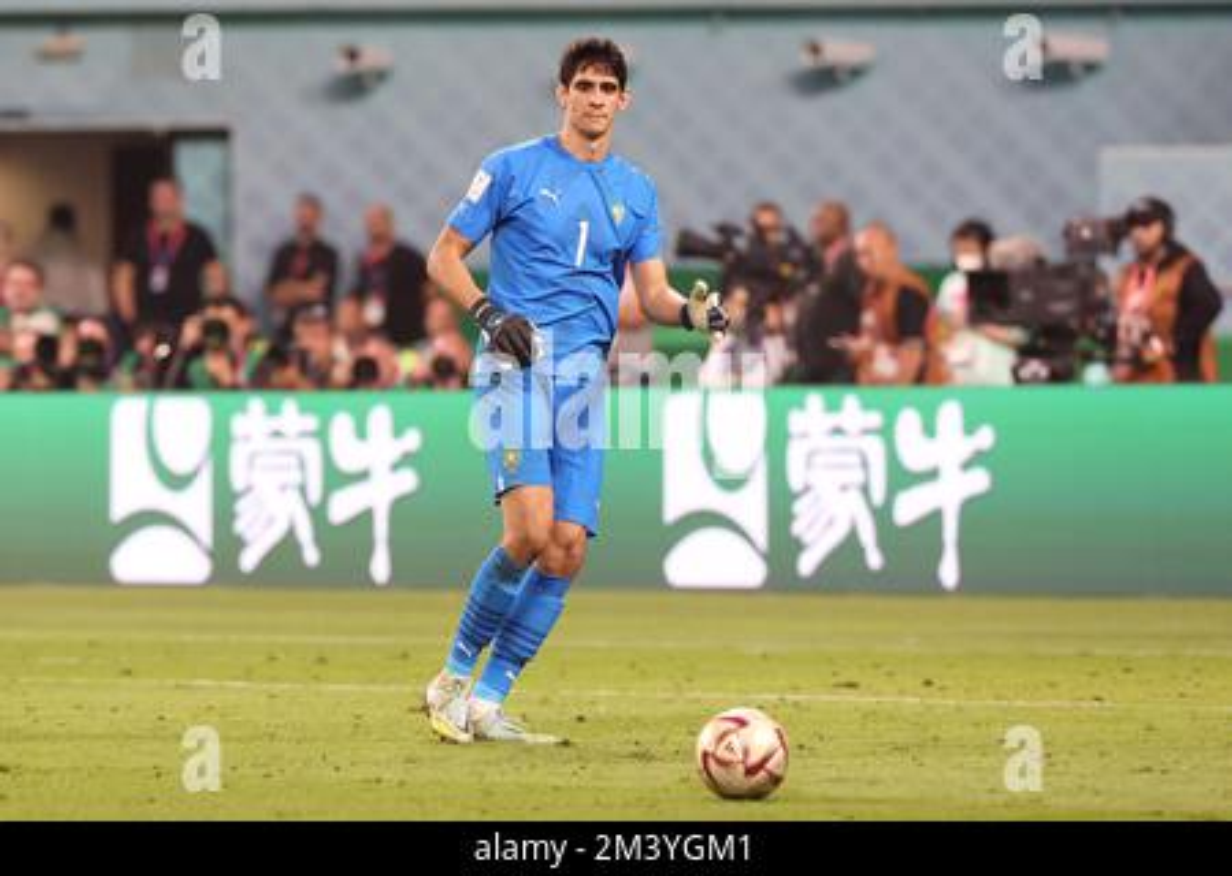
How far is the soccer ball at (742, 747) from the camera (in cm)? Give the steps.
Edges: (695, 753), (789, 753)
Actual size ≈ 30.3 cm
Apparent size = 789 - 695 = 94 px
Focal length ≈ 3440 px
Distance = focal length * actual size / apparent size = 3440 * 30.3 / 94 = 1108.9 cm
